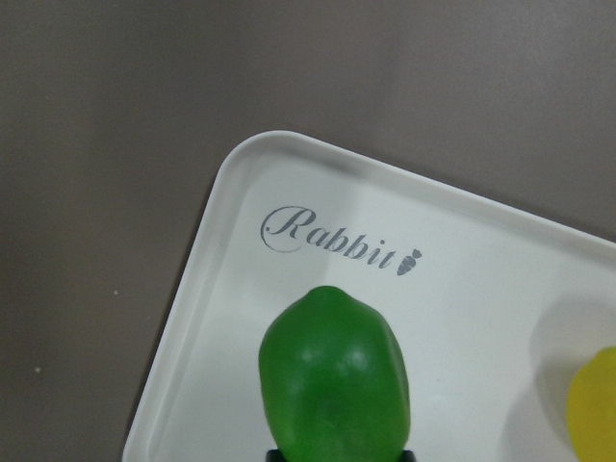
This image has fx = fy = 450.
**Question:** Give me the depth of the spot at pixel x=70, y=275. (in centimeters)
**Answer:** The depth is 25.1 cm.

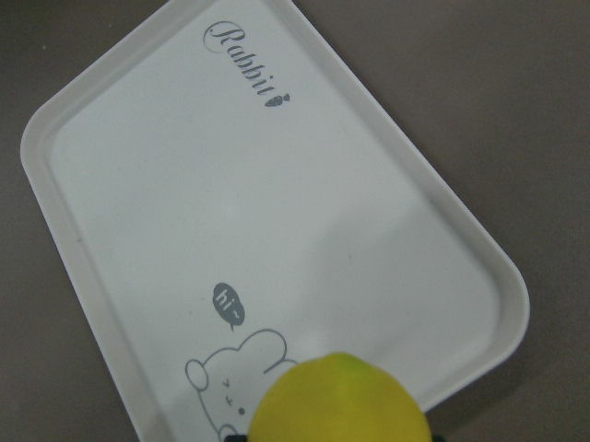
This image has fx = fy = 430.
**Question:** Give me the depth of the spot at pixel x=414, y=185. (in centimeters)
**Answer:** The depth is 24.2 cm.

